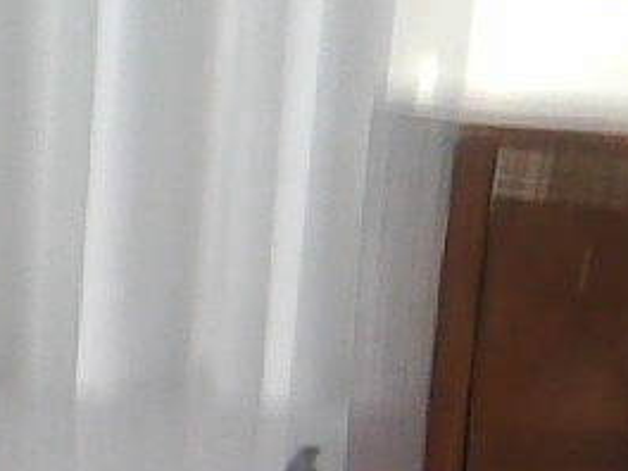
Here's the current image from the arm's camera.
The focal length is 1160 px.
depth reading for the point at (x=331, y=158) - 30.4 inches.
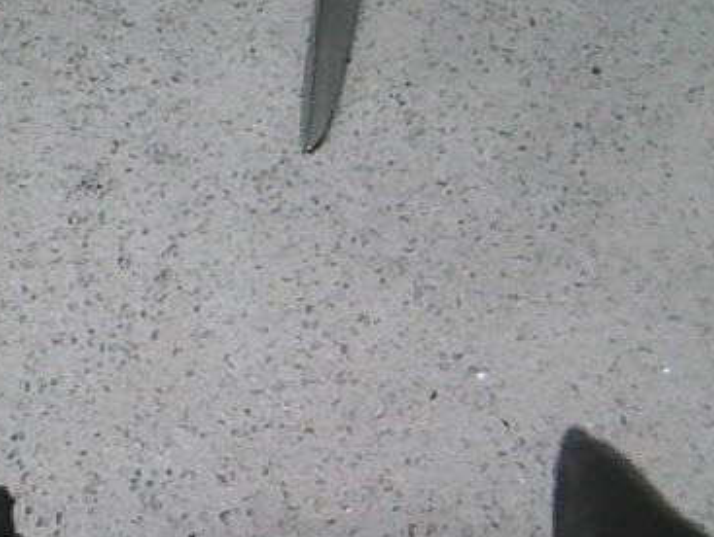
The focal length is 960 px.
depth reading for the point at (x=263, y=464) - 9.5 inches.
